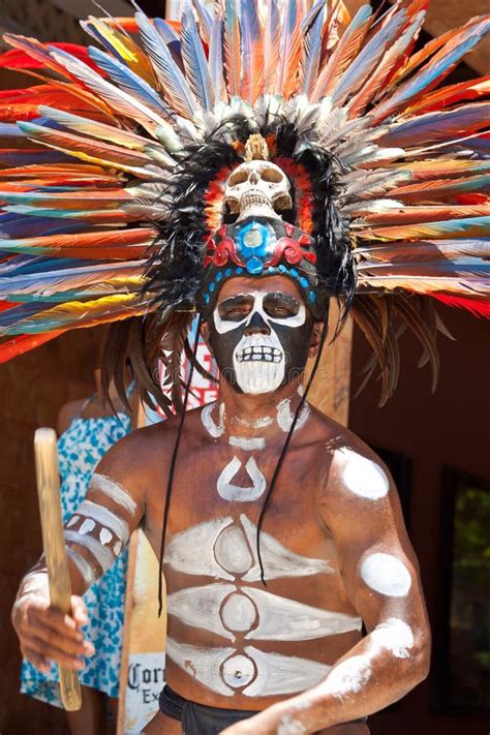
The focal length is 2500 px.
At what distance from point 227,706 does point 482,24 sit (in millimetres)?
1610

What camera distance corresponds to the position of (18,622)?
468cm

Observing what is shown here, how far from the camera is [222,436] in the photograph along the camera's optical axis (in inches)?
208

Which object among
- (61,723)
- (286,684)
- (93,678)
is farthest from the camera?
(61,723)

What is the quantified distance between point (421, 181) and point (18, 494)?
5476mm

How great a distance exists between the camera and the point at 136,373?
5676 mm

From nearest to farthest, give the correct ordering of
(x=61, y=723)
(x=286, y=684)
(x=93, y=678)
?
(x=286, y=684)
(x=93, y=678)
(x=61, y=723)

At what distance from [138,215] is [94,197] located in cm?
10

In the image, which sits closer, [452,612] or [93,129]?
[93,129]

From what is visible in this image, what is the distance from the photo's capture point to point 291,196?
527 cm

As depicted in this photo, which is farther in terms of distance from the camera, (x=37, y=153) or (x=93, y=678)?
(x=93, y=678)

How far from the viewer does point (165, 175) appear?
5399 millimetres

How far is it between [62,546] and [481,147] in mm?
1583

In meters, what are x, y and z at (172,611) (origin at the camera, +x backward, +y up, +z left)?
(-5.25, -0.51, 0.15)

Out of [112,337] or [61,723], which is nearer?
[112,337]

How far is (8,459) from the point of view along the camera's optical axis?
34.5 ft

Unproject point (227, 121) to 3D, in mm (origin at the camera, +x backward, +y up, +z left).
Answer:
(-5324, 524, 36)

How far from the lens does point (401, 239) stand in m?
5.30

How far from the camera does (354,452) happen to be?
508cm

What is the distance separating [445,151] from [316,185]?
341 millimetres

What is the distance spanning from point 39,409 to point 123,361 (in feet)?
16.9

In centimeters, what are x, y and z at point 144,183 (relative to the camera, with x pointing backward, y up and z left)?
(-547, 40, 22)

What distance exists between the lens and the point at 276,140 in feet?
17.4
